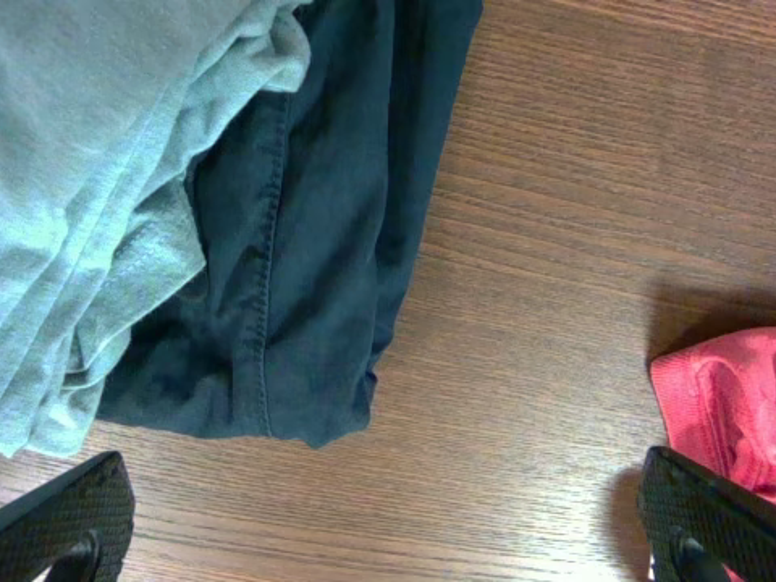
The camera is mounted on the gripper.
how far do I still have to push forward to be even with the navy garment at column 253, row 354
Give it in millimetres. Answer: Close to 83 mm.
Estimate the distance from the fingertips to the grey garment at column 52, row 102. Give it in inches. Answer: Something like 4.4 in.
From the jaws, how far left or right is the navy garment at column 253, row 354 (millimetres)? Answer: Estimate: 47 mm left.
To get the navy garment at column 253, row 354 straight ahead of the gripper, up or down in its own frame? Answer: Go down.
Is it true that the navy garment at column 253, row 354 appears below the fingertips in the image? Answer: No.
